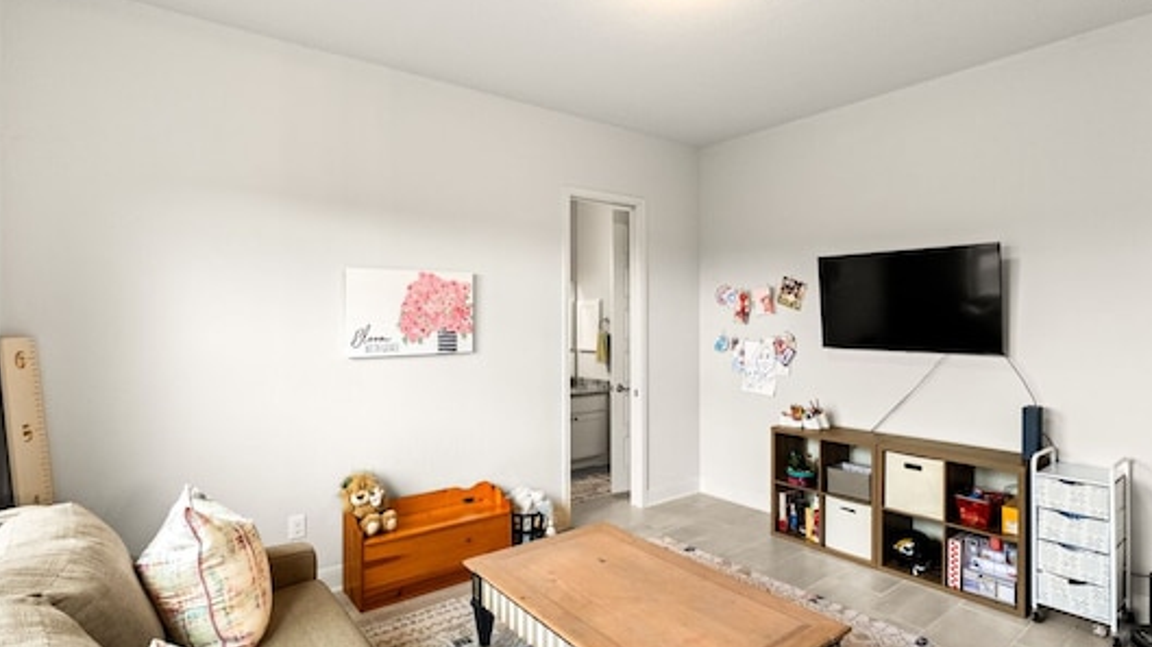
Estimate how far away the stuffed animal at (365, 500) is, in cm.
306.8
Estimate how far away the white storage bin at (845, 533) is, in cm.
359.8
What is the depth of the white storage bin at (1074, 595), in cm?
269.9
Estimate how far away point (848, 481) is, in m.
3.60
